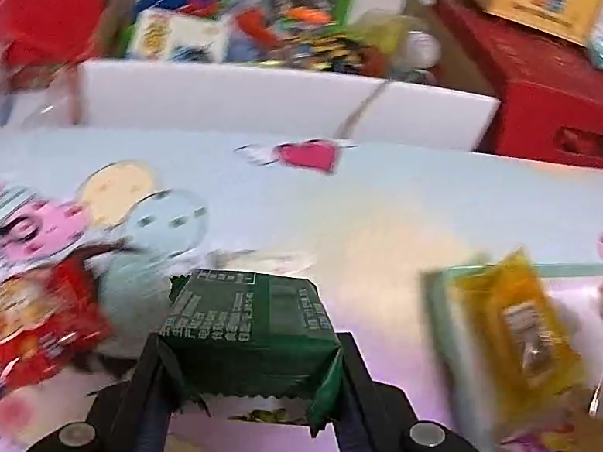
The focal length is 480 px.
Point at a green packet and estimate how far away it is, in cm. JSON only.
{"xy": [237, 333], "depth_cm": 10.6}
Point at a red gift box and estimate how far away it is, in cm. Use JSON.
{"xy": [563, 110], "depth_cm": 48.3}
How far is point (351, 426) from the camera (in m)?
0.093
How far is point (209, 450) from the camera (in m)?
0.235
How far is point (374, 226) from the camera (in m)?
0.353
